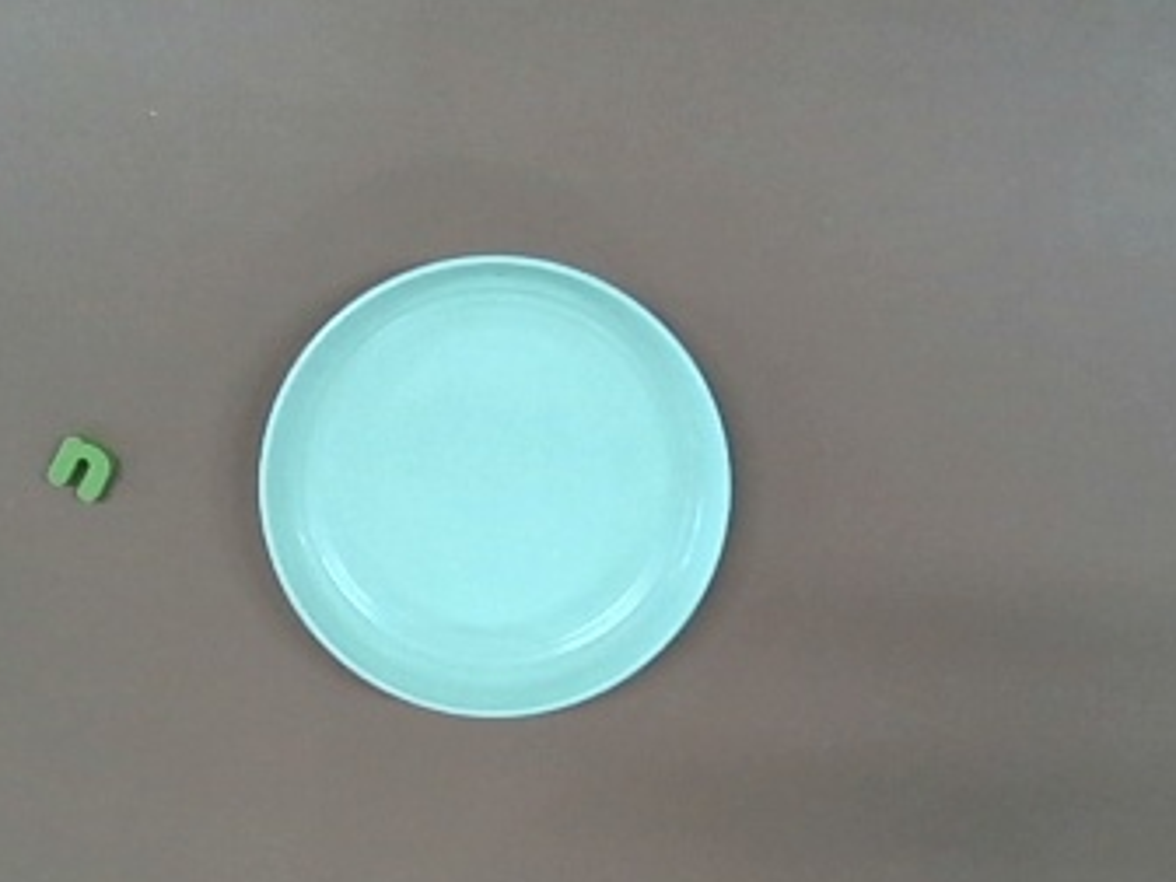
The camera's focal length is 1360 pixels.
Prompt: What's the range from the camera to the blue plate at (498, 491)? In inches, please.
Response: roughly 23.2 in

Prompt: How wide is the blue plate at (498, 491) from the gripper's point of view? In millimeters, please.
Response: roughly 197 mm

